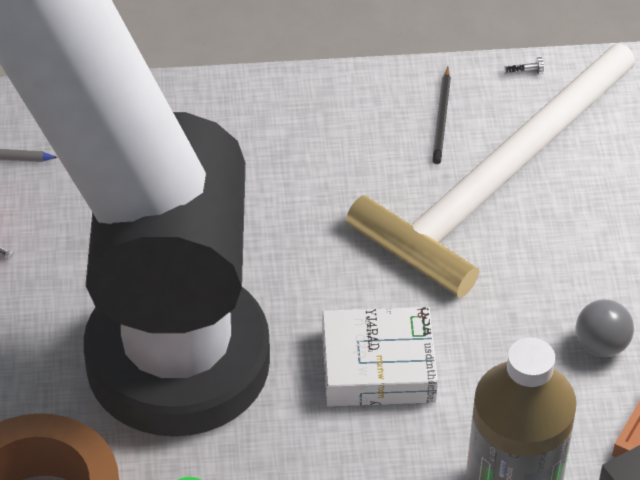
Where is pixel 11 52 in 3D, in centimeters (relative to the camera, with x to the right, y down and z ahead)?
(-18.3, -11.1, 120.1)

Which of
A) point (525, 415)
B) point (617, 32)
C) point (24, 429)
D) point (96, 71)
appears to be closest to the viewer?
point (96, 71)

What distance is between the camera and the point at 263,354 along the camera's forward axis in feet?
4.789

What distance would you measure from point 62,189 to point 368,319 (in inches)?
11.15

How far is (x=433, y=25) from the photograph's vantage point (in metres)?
3.077

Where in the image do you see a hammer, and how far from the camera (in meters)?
(483, 181), 1.582 meters

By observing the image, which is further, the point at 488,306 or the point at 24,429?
the point at 488,306

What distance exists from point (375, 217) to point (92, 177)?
0.330 meters

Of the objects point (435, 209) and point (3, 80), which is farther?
point (3, 80)

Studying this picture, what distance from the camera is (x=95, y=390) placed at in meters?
1.460

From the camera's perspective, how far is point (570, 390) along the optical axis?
133.8cm

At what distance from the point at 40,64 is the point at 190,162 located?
0.151m

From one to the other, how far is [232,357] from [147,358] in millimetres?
63

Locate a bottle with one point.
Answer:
(522, 418)

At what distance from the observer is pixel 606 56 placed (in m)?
1.672

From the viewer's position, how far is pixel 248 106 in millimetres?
1666

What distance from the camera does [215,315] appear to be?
4.465ft

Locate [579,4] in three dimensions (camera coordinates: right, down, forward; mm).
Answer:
(398, -361, 3109)

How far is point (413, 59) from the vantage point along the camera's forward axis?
67.06 inches
